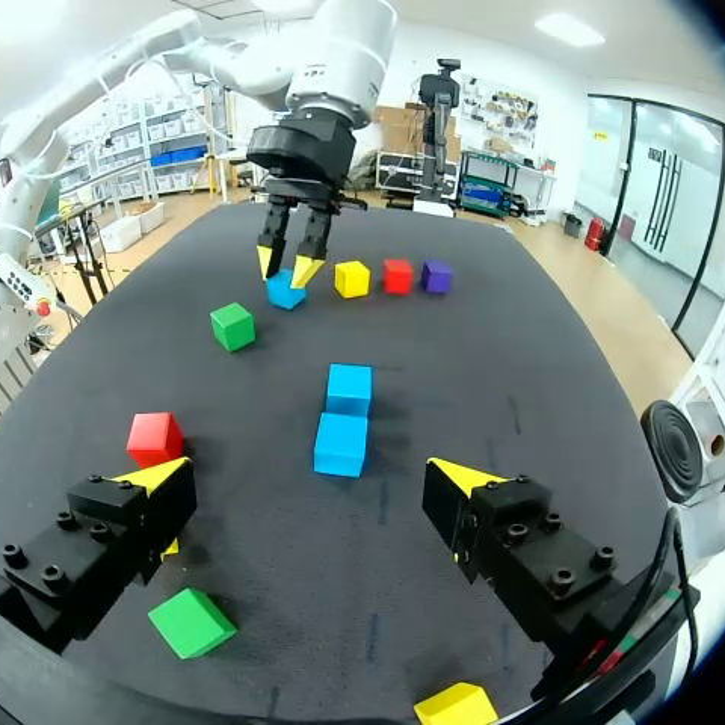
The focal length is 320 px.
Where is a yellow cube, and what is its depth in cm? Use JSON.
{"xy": [352, 278], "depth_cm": 35.0}
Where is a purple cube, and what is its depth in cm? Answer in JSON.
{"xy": [435, 275], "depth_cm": 35.9}
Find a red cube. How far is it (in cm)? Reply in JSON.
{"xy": [397, 275], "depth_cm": 35.6}
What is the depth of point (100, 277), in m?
1.242
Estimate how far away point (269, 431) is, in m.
0.226
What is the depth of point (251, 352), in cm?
29.0
